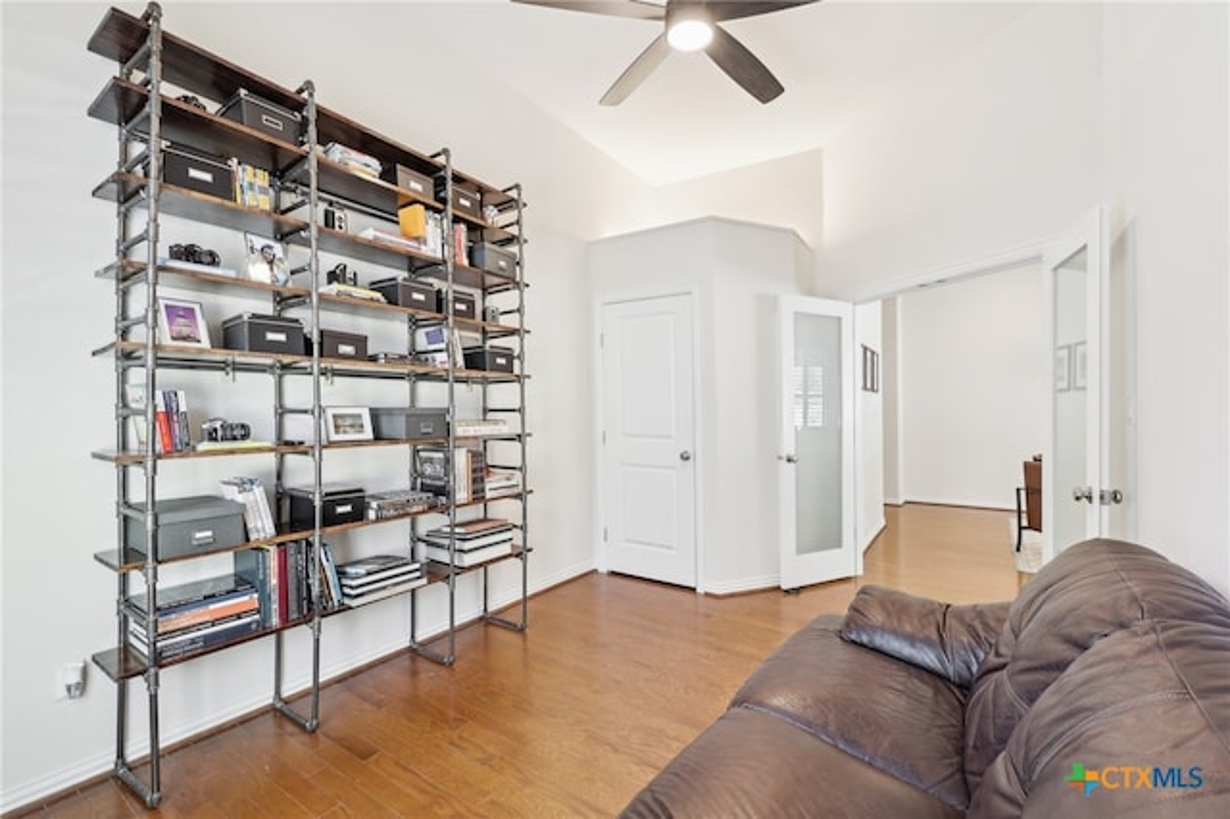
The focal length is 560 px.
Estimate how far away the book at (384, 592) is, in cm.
255.1
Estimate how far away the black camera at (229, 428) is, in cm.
210.2
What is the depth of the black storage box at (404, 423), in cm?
265.2
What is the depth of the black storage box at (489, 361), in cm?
306.4
